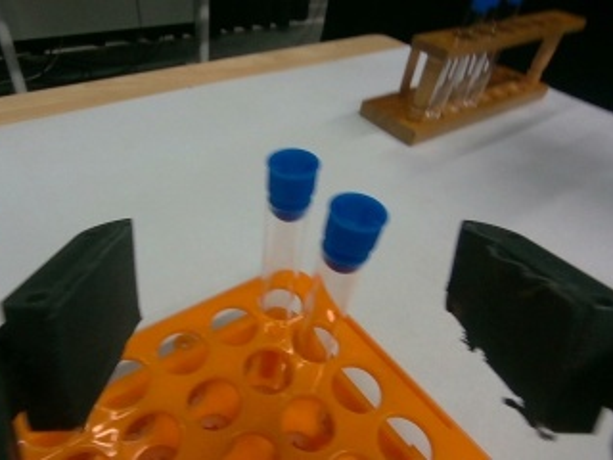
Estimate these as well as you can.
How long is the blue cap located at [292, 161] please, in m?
I make the blue cap located at [292, 161] about 0.023 metres.
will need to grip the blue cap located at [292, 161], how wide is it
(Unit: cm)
I'd put it at 1.4 centimetres.
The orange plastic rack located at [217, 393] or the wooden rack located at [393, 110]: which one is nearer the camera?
The orange plastic rack is closer.
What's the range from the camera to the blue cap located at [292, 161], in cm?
Maybe 12.9 centimetres.
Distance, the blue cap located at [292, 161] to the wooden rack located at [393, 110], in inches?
About 12.1 inches, straight-line.
